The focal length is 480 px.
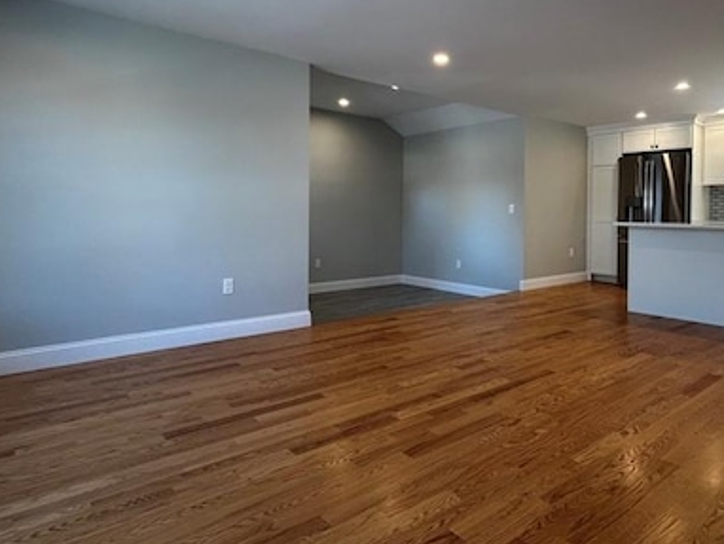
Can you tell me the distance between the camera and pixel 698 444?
2003 millimetres

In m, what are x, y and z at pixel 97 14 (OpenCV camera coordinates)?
(-1.79, -1.83, 3.53)

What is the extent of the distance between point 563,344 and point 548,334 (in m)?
0.31

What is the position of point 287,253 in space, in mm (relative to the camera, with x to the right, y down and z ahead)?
(-610, -206, 4480)

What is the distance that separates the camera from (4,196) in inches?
136

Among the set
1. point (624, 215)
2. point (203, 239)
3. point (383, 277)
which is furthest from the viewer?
point (383, 277)

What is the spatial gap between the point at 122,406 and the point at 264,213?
1906mm

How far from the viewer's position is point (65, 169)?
3.58m

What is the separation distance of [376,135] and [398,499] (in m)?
6.29

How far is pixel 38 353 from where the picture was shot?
144 inches

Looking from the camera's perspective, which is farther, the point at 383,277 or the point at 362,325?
the point at 383,277

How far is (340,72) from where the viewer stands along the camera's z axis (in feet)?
14.8

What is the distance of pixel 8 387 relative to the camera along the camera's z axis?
3355mm

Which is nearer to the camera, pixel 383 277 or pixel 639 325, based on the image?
pixel 639 325

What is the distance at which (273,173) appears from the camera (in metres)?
4.31

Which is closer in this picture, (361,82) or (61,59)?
(61,59)

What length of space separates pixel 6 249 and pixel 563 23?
13.0ft

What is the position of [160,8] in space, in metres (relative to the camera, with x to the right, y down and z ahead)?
(-1.31, -1.80, 3.32)

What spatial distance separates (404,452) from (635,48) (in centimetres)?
338

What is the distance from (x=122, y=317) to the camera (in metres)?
3.89

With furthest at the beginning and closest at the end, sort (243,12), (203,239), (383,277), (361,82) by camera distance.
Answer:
(383,277) > (361,82) > (203,239) > (243,12)

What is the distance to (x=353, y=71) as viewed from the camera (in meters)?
4.41

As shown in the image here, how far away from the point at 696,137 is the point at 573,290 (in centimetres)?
261
